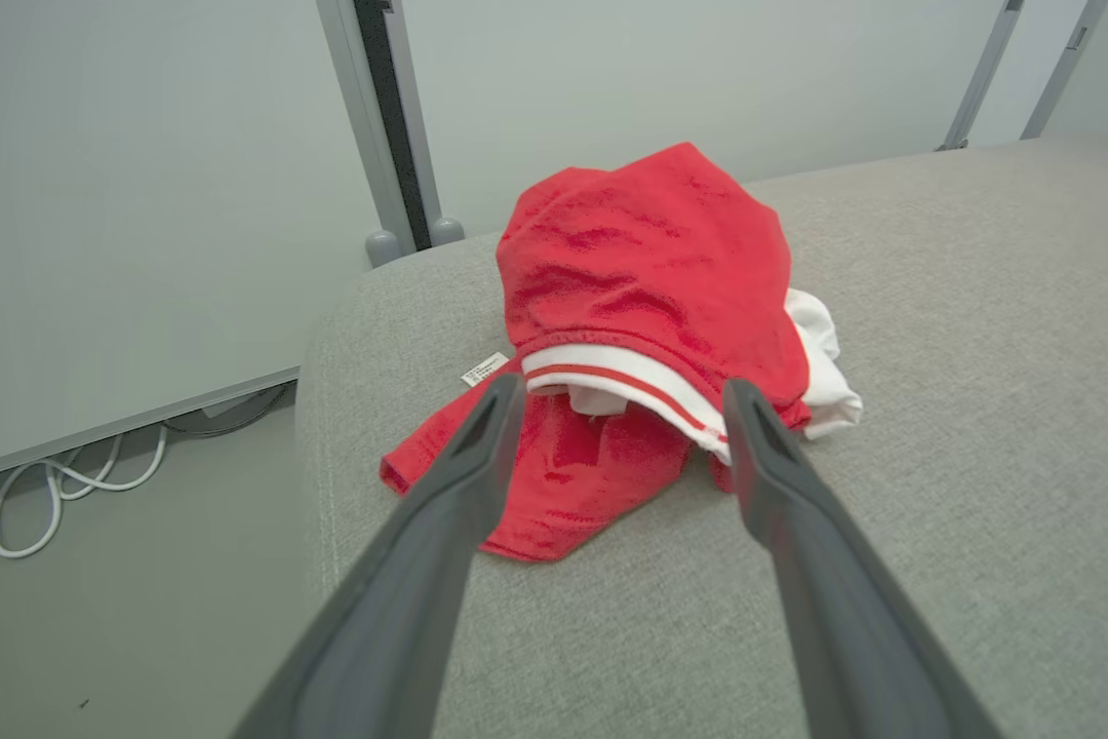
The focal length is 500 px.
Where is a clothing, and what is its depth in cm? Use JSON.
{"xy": [651, 304], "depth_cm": 18.0}
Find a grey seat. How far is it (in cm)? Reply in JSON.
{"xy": [1047, 275], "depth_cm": 34.0}
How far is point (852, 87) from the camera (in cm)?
81.7
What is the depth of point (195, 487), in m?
0.611
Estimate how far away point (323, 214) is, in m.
0.567
